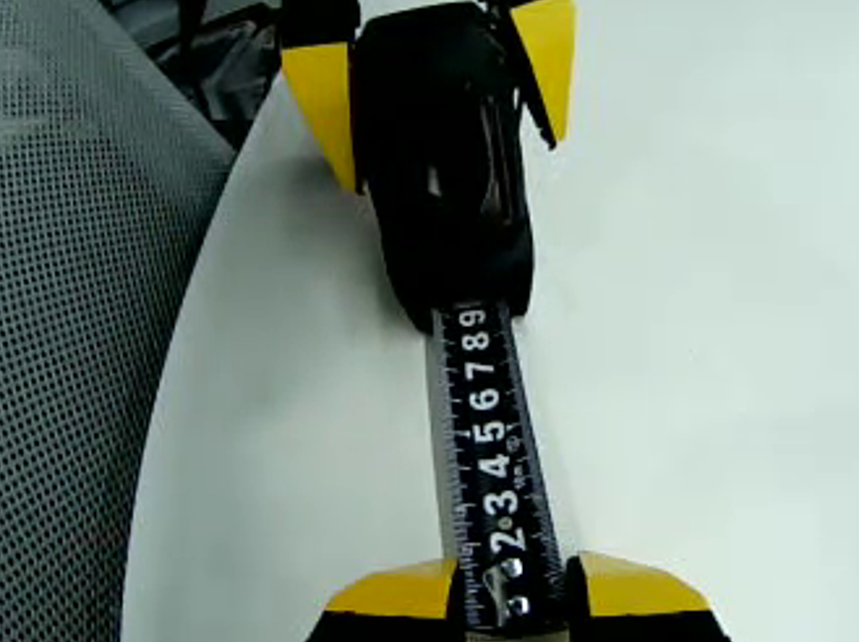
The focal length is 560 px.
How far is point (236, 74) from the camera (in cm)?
121.6
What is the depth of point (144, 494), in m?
0.14
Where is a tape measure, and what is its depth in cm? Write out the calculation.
Pixel: (484, 429)
Edge pixels: (442, 478), (540, 462)
Size in the image = √((540 - 442)² + (478 - 462)²) = 99 px
True size ≈ 2.5 cm
Depth = focal length × true size / size in the image = 560 × 2.5 / 99 = 14.1 cm
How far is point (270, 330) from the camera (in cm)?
18.4
